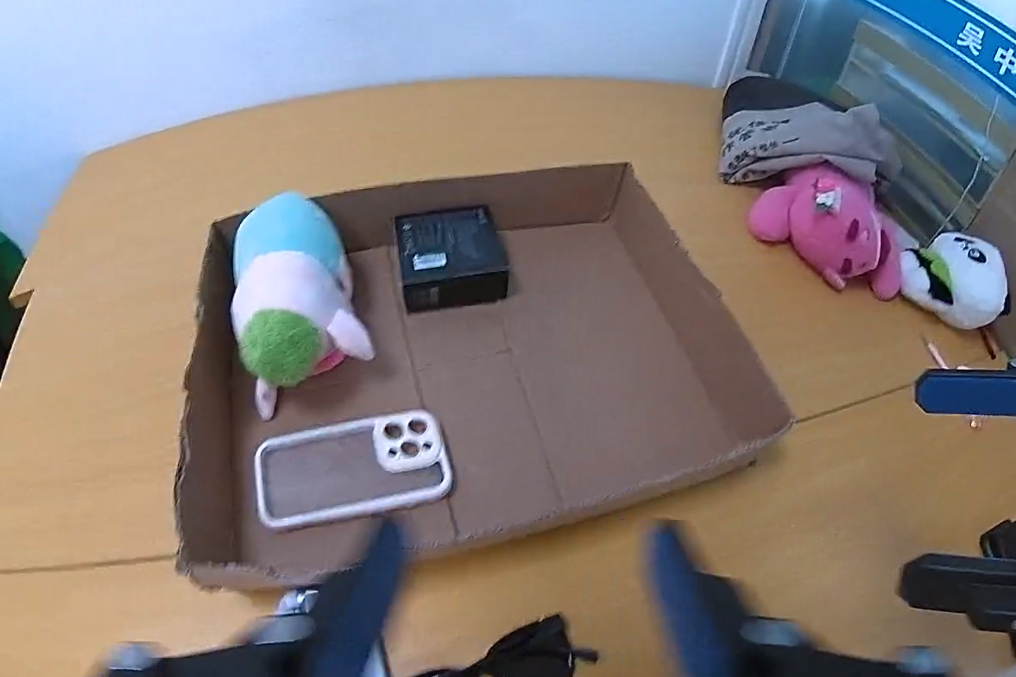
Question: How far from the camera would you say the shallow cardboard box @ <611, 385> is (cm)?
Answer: 47.1 cm

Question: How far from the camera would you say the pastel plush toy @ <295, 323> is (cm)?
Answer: 35.8 cm

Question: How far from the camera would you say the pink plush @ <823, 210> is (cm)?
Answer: 55.1 cm

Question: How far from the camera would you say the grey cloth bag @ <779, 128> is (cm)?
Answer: 65.3 cm

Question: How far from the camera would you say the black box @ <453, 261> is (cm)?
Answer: 47.4 cm

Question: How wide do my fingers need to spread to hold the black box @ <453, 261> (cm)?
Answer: 9.9 cm

